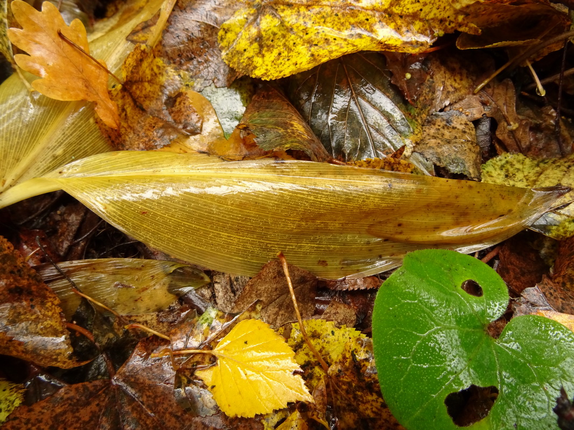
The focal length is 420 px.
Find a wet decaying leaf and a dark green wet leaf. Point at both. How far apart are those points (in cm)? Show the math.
Wet decaying leaf: pixel (123, 282), depth ≈ 13.4 cm
Dark green wet leaf: pixel (353, 107), depth ≈ 15.1 cm
Offset in the image plane ≈ 9.8 cm
Depth offset = 15.1 − 13.4 = 1.7 cm
Total distance = √(offset in the image plane² + depth offset²) = √(9.8² + 1.7²) = 9.9 cm
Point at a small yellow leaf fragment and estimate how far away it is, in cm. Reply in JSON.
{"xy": [254, 372], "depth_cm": 12.3}
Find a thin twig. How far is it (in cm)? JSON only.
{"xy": [299, 314], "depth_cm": 12.8}
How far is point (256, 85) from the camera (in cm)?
14.9
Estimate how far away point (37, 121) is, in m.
0.135
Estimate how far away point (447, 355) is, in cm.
10.6
